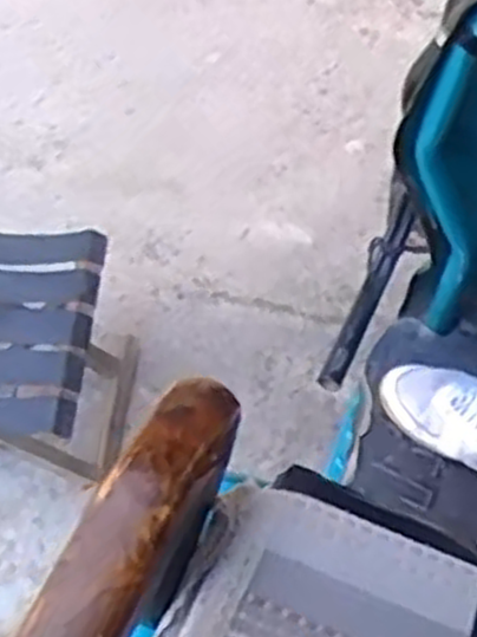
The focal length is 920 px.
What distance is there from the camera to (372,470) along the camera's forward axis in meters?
1.046

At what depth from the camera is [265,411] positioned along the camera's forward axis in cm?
135.4

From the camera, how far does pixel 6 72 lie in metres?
1.638

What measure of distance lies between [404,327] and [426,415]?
0.129 m

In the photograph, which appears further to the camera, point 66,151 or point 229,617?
point 66,151

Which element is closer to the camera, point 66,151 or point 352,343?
point 352,343

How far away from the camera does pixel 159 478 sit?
523 millimetres

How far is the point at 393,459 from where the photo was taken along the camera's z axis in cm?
105.1

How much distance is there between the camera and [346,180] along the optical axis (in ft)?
5.109

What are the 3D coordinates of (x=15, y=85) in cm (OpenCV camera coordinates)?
(-38.5, -40.3, 161.9)

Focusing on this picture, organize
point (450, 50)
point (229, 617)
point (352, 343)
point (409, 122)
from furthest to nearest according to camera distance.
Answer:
1. point (352, 343)
2. point (409, 122)
3. point (450, 50)
4. point (229, 617)

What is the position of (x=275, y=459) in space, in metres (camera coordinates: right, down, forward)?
(0.054, 0.201, 1.319)

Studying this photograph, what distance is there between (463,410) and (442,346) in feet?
0.405

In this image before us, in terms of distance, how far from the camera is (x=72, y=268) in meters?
1.172

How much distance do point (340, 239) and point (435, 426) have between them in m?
0.546

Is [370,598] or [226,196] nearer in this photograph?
[370,598]

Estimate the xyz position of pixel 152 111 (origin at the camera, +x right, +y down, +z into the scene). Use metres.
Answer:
(-0.149, -0.362, 1.629)

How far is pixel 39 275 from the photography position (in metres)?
1.163

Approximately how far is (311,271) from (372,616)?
3.015 feet

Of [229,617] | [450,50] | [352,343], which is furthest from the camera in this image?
[352,343]

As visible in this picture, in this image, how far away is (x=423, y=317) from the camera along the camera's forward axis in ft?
3.639

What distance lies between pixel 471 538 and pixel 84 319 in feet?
1.717
